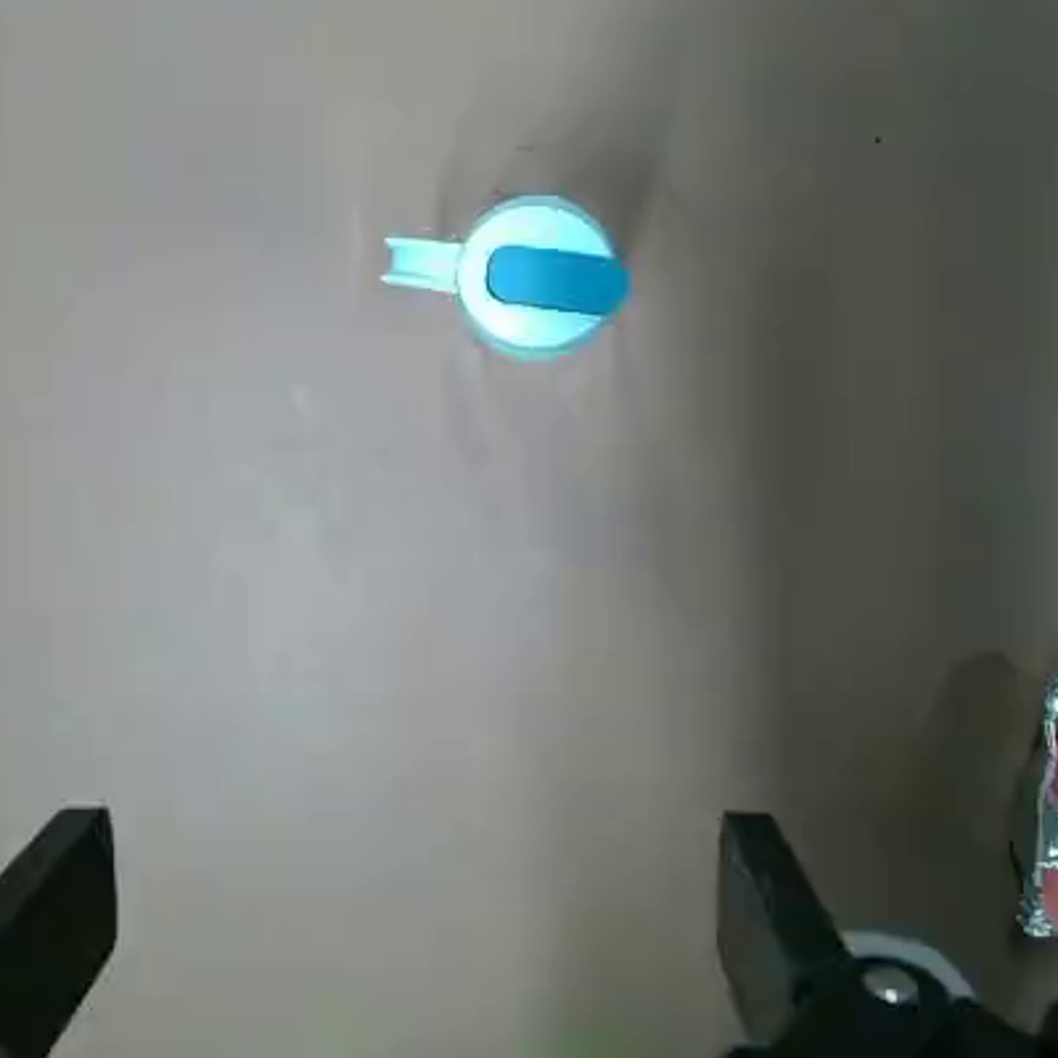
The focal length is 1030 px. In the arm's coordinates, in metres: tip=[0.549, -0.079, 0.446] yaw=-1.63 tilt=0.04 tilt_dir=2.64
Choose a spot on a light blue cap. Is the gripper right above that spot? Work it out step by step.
Light blue cap: at (535, 276)
Where the gripper would land: (491, 454)
Error right in the image: about 0.022 m
Error up in the image: about 0.092 m
Image right, in the arm's axes = (cos(yaw), sin(yaw)) = (cos(-1.63), sin(-1.63)) = (-0.059, -0.998)
Image up, in the arm's axes = (-sin(yaw), cos(yaw)) = (0.998, -0.059)
Move = error right * image right + error up * image up = 0.022 * (-0.059, -0.998) + 0.092 * (0.998, -0.059) = (0.091, -0.027) m
Target = tip + move = (0.549, -0.079) + (0.091, -0.027) = (0.640, -0.106) m
Length of the move = sqrt(0.091^2 + (-0.027)^2) = 0.095 m
Lined up (within 0.02 m)? 0.095 >= 0.02, so no
